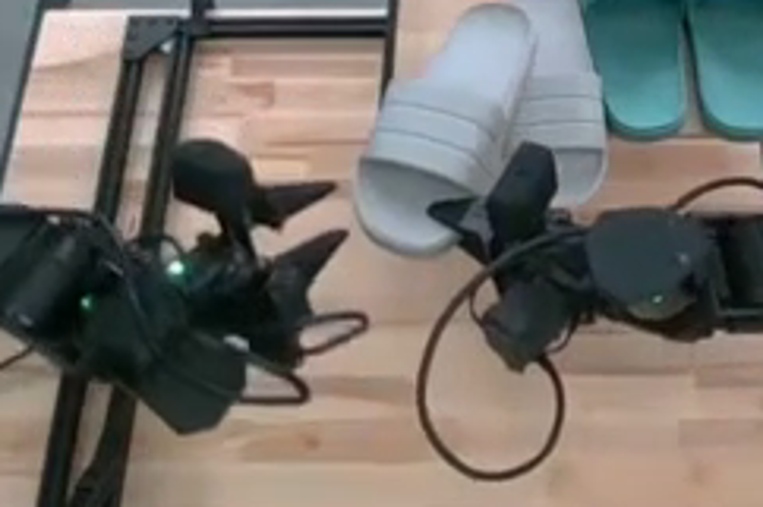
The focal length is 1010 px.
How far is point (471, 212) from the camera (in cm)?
73.8
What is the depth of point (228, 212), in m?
0.68
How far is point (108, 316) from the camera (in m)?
0.62
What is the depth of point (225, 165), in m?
0.67
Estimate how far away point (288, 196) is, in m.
0.74
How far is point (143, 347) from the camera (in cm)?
58.2
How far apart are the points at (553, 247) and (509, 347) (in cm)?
7.7
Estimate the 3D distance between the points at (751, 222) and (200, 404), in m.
0.37
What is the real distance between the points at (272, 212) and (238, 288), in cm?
7.2
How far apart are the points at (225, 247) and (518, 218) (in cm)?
21.1
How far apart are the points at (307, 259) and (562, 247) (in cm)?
20.4
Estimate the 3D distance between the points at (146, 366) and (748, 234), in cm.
39.0
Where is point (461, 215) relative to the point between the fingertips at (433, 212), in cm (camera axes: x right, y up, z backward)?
2.3, -0.1, 2.5
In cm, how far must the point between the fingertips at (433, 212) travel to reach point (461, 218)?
3.6
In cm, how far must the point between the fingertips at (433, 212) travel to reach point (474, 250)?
4.4
